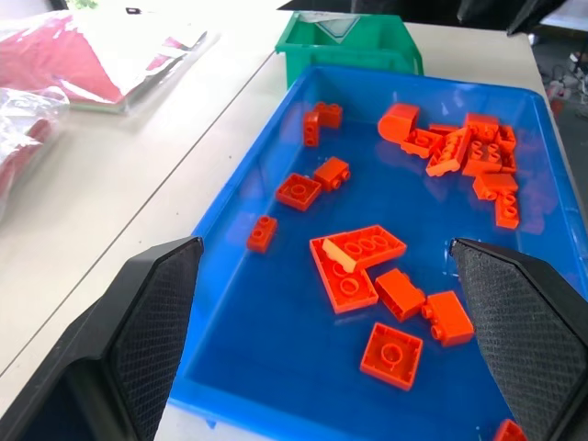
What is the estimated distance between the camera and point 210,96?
0.462m

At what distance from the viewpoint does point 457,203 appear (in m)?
0.308

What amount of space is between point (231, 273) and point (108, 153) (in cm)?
21.9

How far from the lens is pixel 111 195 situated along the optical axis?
1.099ft

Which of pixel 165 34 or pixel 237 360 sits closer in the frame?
pixel 237 360

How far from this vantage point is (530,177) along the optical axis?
0.290 meters

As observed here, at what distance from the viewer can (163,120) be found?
0.422 metres

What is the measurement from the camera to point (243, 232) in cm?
27.0

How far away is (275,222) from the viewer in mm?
287

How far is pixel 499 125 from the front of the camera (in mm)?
357

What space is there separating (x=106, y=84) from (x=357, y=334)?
409 millimetres

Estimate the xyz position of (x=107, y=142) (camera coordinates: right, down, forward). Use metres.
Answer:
(-0.204, -0.088, 0.392)

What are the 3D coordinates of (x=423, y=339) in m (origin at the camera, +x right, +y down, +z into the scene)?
(0.082, 0.074, 0.230)

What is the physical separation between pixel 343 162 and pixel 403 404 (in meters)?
0.201

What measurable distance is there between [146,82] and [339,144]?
27.3cm

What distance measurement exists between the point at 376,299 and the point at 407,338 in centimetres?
3.2

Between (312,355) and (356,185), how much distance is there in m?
0.161

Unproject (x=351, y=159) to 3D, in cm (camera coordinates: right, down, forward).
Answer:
(5.6, -6.2, 35.1)

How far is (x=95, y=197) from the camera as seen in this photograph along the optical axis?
0.332 meters

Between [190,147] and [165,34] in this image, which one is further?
[165,34]

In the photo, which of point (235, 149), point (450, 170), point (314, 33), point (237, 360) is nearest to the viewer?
point (237, 360)

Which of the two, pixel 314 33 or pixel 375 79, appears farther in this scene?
pixel 314 33

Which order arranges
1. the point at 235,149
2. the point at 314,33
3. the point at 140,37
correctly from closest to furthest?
the point at 235,149 → the point at 314,33 → the point at 140,37
